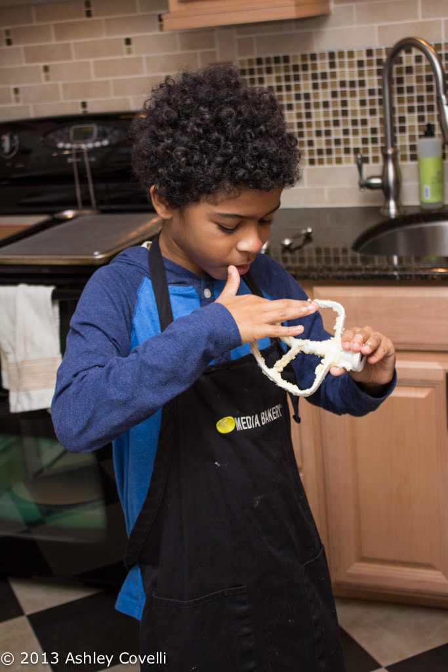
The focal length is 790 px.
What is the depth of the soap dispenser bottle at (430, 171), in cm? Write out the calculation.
Edges: (428, 123), (432, 209)
Real span ≈ 23.0 cm
Apparent span = √((432 - 428)² + (209 - 123)²) = 86 px
Depth = focal length × real span / apparent span = 790 × 23.0 / 86 = 211.3 cm
